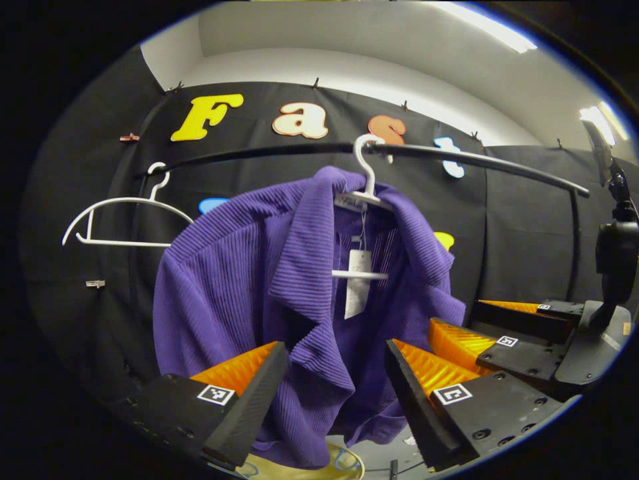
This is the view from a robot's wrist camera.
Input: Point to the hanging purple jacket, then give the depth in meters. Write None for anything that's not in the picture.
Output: (283, 293), 0.147 meters
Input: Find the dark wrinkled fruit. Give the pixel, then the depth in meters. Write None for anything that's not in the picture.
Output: None
